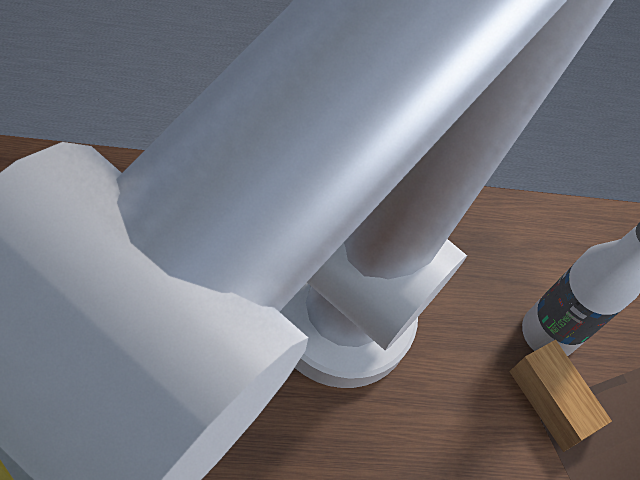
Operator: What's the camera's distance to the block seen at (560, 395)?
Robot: 37.4 in.
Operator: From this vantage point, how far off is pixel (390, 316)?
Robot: 32.1 in.
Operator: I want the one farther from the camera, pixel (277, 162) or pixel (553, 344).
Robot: Pixel (553, 344).
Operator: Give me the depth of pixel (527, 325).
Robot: 39.8 in.
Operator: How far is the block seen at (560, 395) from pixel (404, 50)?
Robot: 25.3 in.
